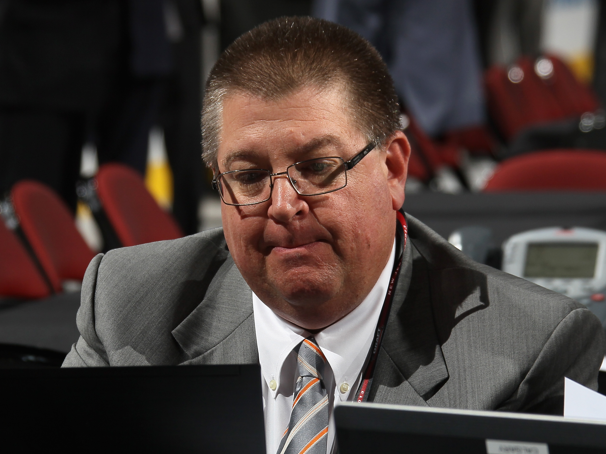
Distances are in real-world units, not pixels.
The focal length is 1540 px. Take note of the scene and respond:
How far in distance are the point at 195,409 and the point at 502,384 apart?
676mm

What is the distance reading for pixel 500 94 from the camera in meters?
13.0

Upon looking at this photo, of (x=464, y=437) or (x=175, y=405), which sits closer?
(x=464, y=437)

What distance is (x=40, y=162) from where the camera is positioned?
7428mm

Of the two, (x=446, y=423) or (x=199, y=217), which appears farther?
(x=199, y=217)

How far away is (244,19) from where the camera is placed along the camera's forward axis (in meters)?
11.3

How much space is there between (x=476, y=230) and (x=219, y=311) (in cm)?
124

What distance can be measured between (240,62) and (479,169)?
14839 mm

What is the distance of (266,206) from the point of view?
7.36ft

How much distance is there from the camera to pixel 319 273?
2221mm

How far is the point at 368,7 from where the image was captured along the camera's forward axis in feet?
30.6

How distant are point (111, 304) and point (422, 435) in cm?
121

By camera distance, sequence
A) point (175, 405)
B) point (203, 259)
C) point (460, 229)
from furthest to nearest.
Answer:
point (460, 229), point (203, 259), point (175, 405)

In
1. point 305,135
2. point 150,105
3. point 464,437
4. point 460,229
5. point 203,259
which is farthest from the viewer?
point 150,105

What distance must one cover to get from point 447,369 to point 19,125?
17.2 ft

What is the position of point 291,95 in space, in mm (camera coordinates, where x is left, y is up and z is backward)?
(16, 192, -2234)

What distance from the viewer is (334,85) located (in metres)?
2.27

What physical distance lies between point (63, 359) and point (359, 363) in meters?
0.68

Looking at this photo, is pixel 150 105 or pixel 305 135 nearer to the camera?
pixel 305 135

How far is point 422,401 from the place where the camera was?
7.55 feet

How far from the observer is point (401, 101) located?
10261mm

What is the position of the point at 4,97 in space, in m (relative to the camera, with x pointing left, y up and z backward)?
(1.36, 0.59, -7.02)

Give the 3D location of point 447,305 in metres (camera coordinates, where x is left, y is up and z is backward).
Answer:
(-0.23, -0.13, -2.48)
